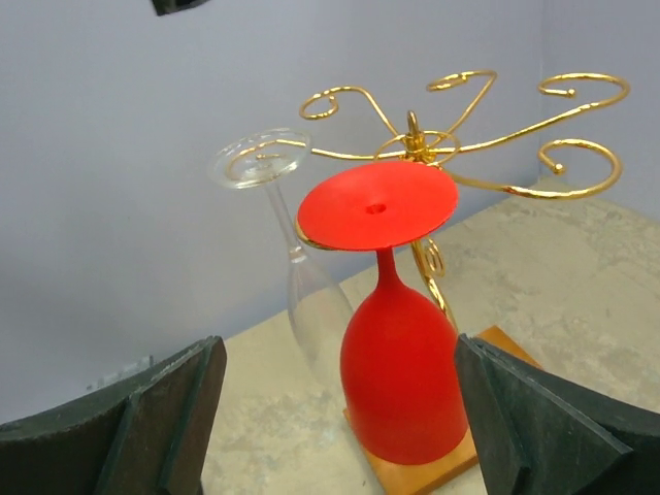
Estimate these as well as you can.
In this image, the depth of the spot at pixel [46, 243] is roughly 0.543 metres.
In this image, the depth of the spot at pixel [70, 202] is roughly 0.532 metres.
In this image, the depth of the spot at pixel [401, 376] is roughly 0.236 metres.
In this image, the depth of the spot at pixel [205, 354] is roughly 0.125 metres.
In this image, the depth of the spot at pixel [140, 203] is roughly 0.563 metres.
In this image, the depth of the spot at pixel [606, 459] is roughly 0.061 metres.
